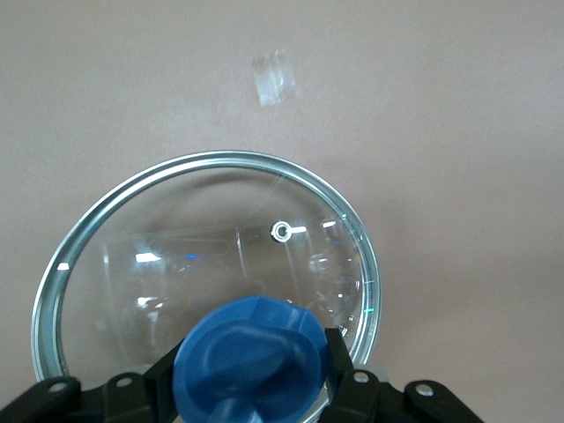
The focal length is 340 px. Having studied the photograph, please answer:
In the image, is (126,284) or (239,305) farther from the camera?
(126,284)

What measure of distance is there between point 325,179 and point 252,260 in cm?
7.3

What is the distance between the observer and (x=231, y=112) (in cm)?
21.2

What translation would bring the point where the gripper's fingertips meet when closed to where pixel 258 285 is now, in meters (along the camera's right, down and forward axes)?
(-0.005, -0.022, 0.031)

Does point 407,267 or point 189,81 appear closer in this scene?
point 189,81

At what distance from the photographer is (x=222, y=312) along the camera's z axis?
0.125 meters

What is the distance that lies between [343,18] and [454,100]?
0.092 metres

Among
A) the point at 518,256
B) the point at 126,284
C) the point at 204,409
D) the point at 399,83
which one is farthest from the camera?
the point at 518,256

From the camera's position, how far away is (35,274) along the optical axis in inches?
8.21

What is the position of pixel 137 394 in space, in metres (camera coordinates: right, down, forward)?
(-0.044, 0.053, 0.100)

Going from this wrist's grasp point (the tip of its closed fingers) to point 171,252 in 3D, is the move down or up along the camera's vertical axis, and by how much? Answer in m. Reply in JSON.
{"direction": "up", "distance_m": 0.042}

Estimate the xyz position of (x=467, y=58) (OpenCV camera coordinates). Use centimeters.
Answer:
(12.2, -10.5, 22.6)

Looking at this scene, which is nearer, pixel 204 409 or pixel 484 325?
pixel 204 409

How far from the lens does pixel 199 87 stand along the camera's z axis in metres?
0.208

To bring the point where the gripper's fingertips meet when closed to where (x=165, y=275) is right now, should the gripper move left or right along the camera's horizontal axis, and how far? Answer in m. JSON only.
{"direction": "left", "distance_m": 0.056}

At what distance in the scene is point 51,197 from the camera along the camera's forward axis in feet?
0.671

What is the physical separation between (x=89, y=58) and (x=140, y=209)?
9.6 centimetres

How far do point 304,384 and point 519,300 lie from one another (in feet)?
0.700

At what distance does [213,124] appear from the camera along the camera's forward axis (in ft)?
0.693

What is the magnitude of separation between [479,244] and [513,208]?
35mm

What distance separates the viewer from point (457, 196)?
236 millimetres

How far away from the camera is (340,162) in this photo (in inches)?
8.80

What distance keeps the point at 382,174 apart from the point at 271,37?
0.112 meters

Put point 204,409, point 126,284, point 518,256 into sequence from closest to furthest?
point 204,409
point 126,284
point 518,256

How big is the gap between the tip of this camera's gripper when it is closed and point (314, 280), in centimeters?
5.0

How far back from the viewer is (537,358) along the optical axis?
0.260 meters

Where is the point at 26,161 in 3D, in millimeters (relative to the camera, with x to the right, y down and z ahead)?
(-153, -32, 201)
